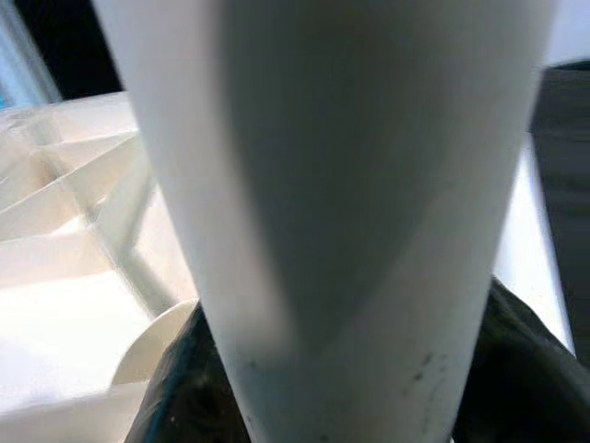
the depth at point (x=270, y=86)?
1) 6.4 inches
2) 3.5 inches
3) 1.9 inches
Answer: 3
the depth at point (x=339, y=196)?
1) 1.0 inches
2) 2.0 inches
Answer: 2
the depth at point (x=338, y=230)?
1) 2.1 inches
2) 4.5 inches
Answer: 1
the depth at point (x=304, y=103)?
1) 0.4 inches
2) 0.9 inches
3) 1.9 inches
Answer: 3
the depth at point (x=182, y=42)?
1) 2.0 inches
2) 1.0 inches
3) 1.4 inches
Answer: 1
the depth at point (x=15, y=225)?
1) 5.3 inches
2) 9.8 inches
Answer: 2
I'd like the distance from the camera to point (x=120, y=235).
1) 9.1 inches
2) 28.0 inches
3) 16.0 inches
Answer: 1
